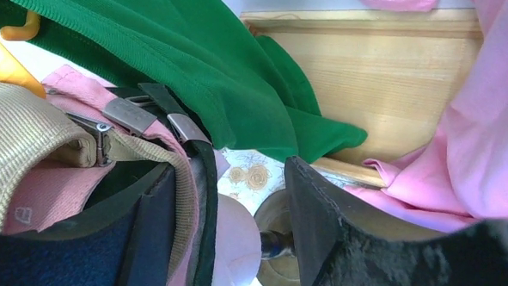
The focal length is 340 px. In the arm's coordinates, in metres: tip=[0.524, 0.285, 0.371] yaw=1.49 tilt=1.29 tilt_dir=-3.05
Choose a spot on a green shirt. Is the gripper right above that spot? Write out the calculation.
Green shirt: pixel (126, 13)
Spot straight below the gripper: (383, 215)
Offset right in the picture ≈ -0.077 m
Offset up in the picture ≈ 0.104 m
Picture right, in the arm's axes = (cos(yaw), sin(yaw)) = (cos(1.49), sin(1.49)) = (0.081, 0.997)
Picture up, in the arm's axes = (-sin(yaw), cos(yaw)) = (-0.997, 0.081)
Move = offset right × picture right + offset up × picture up = -0.077 × (0.081, 0.997) + 0.104 × (-0.997, 0.081) = (-0.110, -0.068) m
Target = tip + move = (0.524, 0.285) + (-0.110, -0.068) = (0.414, 0.217) m
Distance to move = √((-0.110)² + (-0.068)²) = 0.129 m
Lined up (within 0.02 m)? 0.129 ≥ 0.02, so no
